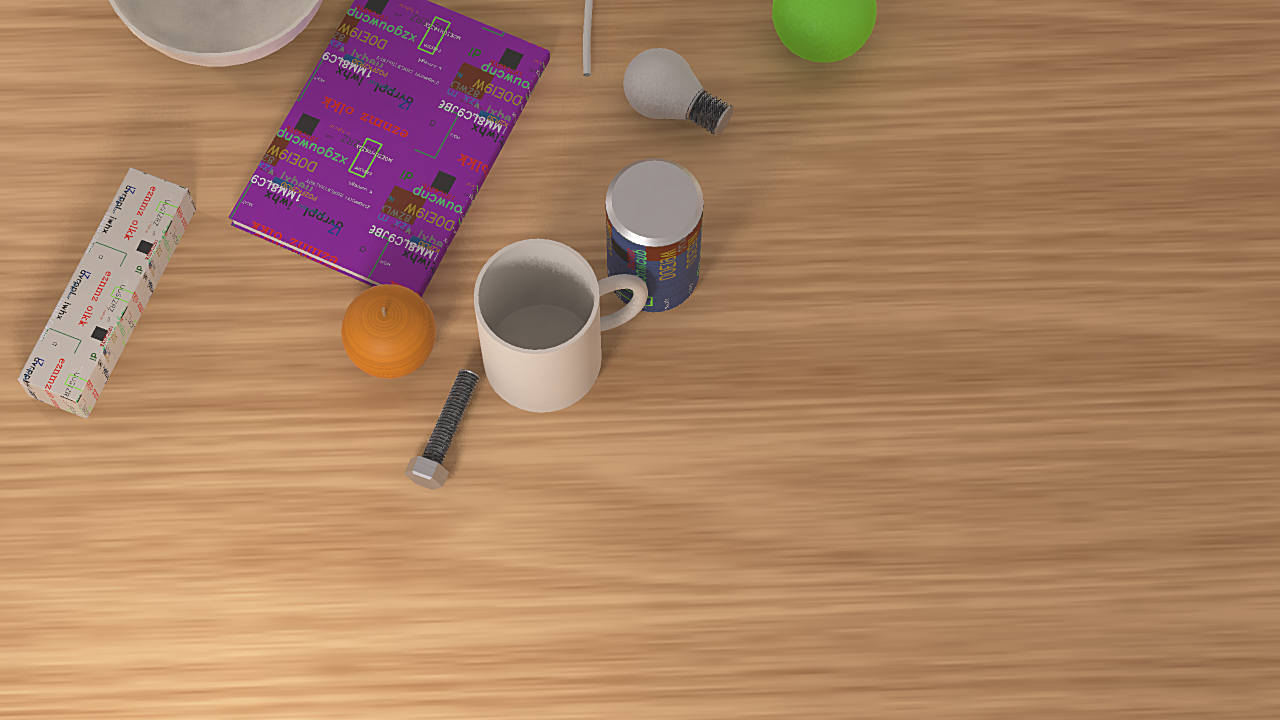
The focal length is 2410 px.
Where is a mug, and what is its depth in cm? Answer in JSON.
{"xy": [545, 314], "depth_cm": 171.9}
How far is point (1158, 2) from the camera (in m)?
1.820
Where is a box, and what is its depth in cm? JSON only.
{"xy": [107, 293], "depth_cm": 169.1}
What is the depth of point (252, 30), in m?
1.805
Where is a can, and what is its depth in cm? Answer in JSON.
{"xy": [655, 231], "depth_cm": 161.4}
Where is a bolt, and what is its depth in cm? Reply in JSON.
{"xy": [443, 434], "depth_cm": 167.0}
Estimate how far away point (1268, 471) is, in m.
1.681
